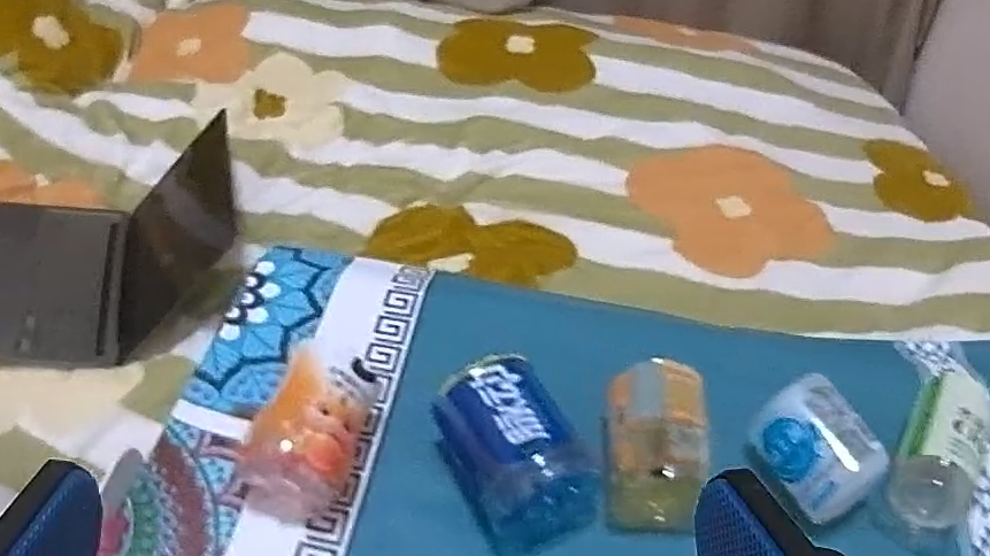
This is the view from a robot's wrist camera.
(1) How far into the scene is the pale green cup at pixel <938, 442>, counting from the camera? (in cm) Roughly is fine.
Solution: Roughly 33 centimetres from the viewpoint.
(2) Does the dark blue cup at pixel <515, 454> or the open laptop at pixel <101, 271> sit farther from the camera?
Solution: Farther: the open laptop
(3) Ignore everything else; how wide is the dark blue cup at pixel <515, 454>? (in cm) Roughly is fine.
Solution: My estimate is 7 centimetres.
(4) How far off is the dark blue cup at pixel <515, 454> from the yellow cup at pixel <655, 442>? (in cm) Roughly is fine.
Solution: I get 8 centimetres.
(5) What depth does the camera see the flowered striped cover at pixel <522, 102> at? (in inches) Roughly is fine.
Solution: Its depth is about 41 inches.
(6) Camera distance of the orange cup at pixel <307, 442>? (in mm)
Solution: Close to 349 millimetres.
